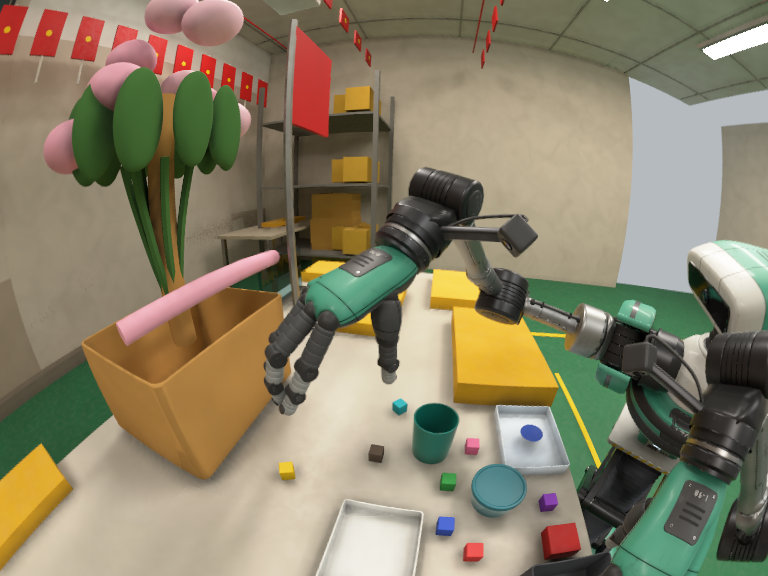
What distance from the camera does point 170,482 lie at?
1.260ft

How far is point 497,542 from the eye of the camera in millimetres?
333

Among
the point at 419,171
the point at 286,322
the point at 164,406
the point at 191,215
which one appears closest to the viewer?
the point at 286,322

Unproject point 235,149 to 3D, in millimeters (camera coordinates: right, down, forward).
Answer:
(-300, -280, 490)

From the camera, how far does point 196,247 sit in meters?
3.512

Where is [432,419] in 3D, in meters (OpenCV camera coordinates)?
(0.104, 0.281, 0.573)

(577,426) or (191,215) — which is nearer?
(577,426)

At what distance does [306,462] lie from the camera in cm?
51.1

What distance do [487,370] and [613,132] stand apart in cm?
549.0

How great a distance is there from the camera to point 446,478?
456mm

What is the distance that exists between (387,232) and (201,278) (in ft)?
1.096

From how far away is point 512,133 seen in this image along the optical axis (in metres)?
3.928

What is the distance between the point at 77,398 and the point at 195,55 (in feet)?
14.039

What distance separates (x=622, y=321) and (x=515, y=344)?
452 mm

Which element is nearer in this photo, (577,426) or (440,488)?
(440,488)

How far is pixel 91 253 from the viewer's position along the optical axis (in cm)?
186.5

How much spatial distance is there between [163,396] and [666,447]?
899mm

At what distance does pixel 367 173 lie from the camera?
3.413 meters

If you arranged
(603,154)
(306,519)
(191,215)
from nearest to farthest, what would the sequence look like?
(306,519), (191,215), (603,154)

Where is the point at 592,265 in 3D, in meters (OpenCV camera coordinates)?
(3.765, -0.406, 4.308)

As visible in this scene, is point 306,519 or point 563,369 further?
point 563,369

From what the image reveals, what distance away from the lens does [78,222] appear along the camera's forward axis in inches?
64.99

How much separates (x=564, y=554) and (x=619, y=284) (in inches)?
243.61
